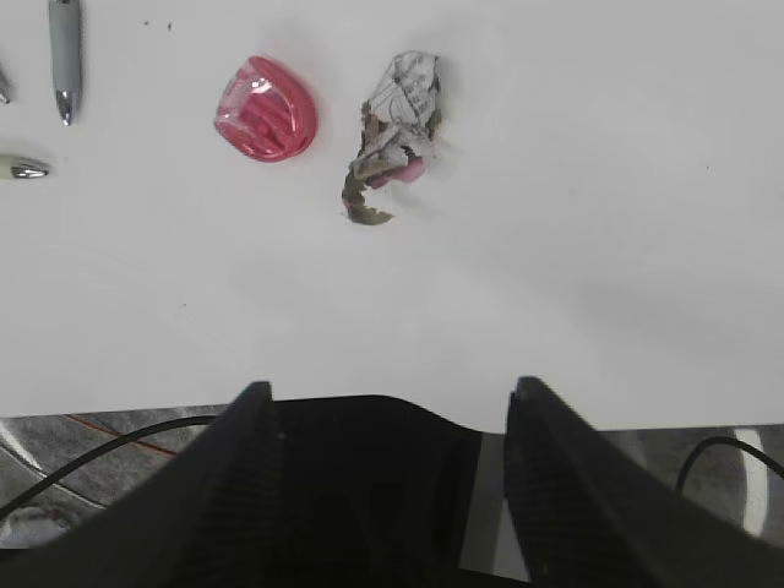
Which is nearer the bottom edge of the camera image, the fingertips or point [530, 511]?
Point [530, 511]
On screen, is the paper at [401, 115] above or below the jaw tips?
Above
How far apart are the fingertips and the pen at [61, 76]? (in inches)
About 9.7 in
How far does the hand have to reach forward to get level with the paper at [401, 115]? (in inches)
About 5.9 in
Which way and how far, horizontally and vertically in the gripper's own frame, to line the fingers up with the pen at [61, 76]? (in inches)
Left: 5.8 in; up: 1.5 in
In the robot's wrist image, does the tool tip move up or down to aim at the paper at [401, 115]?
Up
